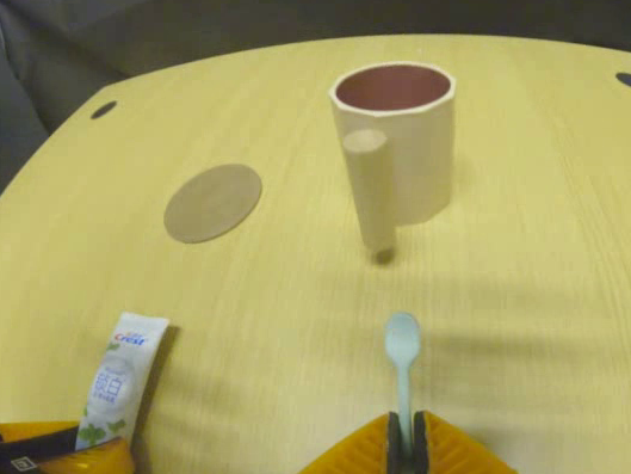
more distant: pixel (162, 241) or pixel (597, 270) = pixel (162, 241)
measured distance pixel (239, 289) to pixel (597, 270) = 24.0 centimetres
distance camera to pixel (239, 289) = 26.6 centimetres
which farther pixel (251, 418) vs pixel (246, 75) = pixel (246, 75)
